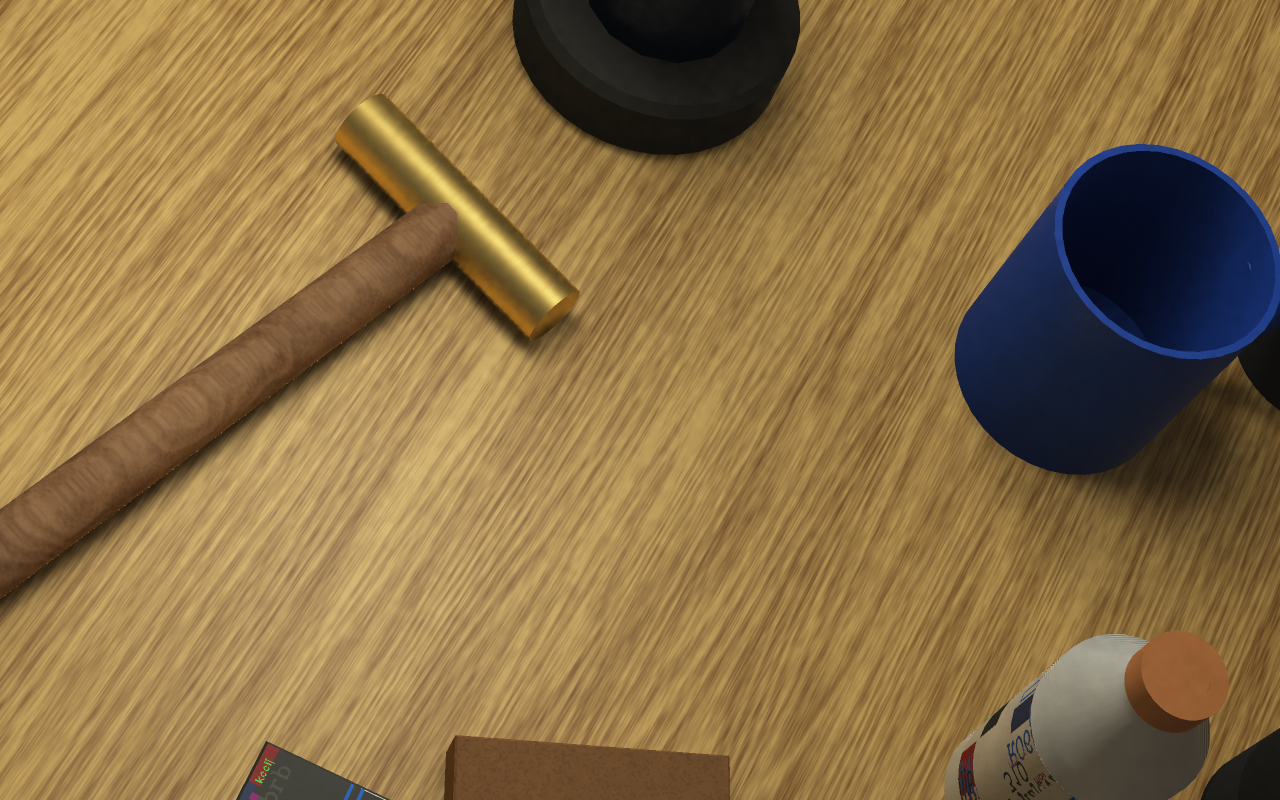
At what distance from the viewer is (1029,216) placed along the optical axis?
98.3cm

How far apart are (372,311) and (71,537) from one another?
14.1 centimetres

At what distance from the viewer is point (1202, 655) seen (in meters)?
0.748

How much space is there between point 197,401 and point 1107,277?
0.375m

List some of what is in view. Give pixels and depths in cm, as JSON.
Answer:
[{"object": "bottle", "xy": [1099, 725], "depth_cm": 76.0}]

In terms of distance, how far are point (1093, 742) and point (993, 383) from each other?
0.192m

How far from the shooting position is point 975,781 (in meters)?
0.832

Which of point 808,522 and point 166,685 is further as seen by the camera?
point 808,522

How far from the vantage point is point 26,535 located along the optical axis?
0.795 m

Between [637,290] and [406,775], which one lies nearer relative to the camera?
[406,775]

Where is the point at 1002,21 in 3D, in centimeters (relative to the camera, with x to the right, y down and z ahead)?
(15.9, -16.6, 102.5)

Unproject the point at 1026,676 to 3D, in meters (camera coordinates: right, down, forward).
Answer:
(0.147, 0.105, 0.889)

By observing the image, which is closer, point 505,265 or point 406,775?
point 406,775

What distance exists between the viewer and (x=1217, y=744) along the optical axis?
2.939ft

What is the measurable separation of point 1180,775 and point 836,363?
23.4 centimetres

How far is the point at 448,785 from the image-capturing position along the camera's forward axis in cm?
80.7

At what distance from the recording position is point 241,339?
2.782 feet

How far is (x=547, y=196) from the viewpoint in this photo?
93.1cm
